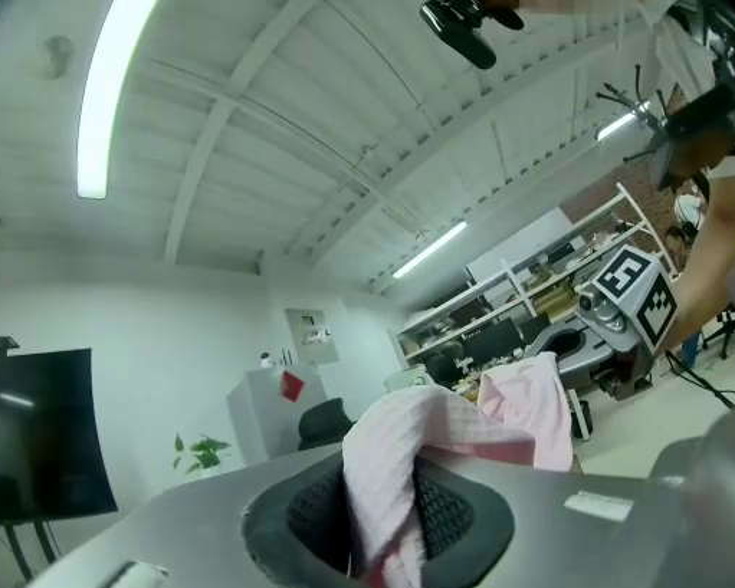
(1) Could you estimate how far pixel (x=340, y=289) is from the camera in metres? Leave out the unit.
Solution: 3.11
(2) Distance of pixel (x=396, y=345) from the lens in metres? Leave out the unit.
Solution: 3.32
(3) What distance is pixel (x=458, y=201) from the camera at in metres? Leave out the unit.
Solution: 2.74
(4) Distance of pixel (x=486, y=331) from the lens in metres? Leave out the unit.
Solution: 2.29
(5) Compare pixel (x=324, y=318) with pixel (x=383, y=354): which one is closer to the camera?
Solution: pixel (x=324, y=318)
